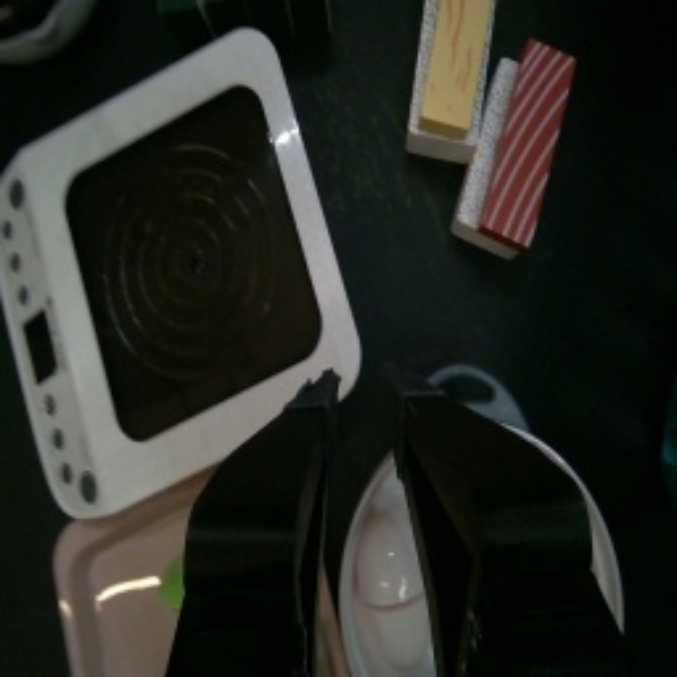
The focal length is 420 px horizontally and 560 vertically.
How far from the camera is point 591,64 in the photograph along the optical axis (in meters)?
0.241

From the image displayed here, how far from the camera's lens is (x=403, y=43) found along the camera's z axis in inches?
9.69

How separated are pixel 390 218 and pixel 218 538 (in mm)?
192

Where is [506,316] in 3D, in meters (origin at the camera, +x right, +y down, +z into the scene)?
(0.094, -0.009, 0.234)

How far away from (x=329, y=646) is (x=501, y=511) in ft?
0.597

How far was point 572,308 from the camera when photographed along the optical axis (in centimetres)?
23.3

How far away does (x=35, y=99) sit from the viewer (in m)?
0.259

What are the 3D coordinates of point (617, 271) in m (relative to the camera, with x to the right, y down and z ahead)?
(0.157, -0.028, 0.233)

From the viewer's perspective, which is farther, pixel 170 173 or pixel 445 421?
pixel 170 173

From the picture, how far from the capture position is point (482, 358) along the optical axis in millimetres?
233

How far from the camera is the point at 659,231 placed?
23.3 cm

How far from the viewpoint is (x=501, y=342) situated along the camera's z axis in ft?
0.765

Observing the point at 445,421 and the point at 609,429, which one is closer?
the point at 445,421

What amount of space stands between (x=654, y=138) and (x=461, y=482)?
0.244 m

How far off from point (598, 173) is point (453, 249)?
3.57 inches

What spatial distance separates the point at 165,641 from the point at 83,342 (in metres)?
0.135

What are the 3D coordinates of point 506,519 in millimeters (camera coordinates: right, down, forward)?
(29, 24, 71)

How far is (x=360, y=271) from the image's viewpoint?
0.238 meters

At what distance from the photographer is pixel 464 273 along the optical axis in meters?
0.236

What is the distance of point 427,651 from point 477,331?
129 mm
